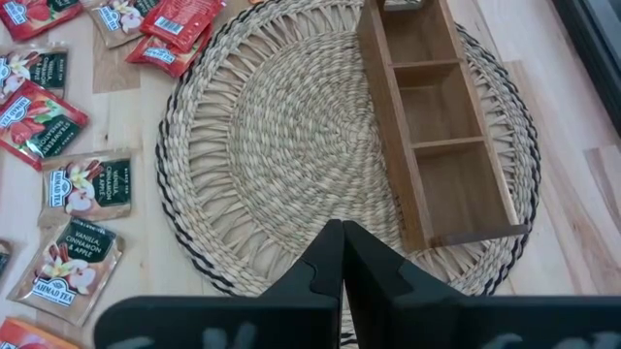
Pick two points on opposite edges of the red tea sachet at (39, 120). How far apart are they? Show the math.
True span: about 6.5 cm
Opposite edges: (18, 156), (55, 96)
Span in the image = sqrt((55 - 18)^2 + (156 - 96)^2) = 70 px
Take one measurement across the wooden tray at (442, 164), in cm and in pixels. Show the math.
True span: about 8.7 cm
Opposite edges: (380, 130), (480, 109)
Span in the image = sqrt((480 - 380)^2 + (130 - 109)^2) = 102 px
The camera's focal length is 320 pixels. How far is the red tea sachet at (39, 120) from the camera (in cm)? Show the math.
Depth = focal length * true span / span in the image = 320 * 6.5 / 70 = 29.7 cm
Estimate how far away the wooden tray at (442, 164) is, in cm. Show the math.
Depth = focal length * true span / span in the image = 320 * 8.7 / 102 = 27.3 cm
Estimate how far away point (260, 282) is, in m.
0.267
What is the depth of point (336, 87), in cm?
32.8
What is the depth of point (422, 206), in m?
0.248
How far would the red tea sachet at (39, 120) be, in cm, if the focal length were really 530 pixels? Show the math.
Depth = focal length * true span / span in the image = 530 * 6.5 / 70 = 49.2 cm
